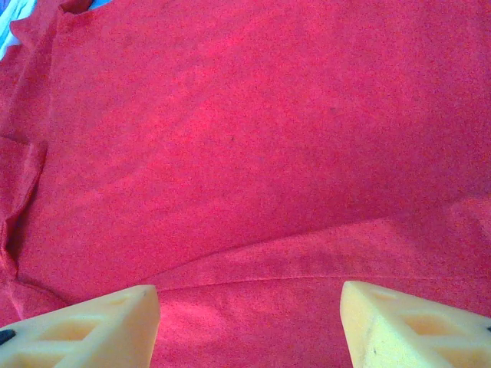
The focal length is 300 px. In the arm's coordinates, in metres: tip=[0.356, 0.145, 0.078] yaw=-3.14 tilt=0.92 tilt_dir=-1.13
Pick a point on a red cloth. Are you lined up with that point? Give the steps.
Red cloth: at (234, 141)
Spot straight below the gripper: (310, 296)
Gap right in the image ≈ -0.039 m
Gap up in the image ≈ 0.091 m
Image right, in the arm's axes = (cos(yaw), sin(yaw)) = (cos(-3.14), sin(-3.14)) = (-1.000, -0.002)
Image up, in the arm's axes = (-sin(yaw), cos(yaw)) = (0.002, -1.000)
Move = gap right × image right + gap up × image up = -0.039 × (-1.000, -0.002) + 0.091 × (0.002, -1.000) = (0.039, -0.091) m
New position = tip + move = (0.356, 0.145) + (0.039, -0.091) = (0.395, 0.054) m
Distance to move = √(0.039² + (-0.091)²) = 0.099 m
Lined up (within 0.02 m)? 0.099 ≥ 0.02, so no
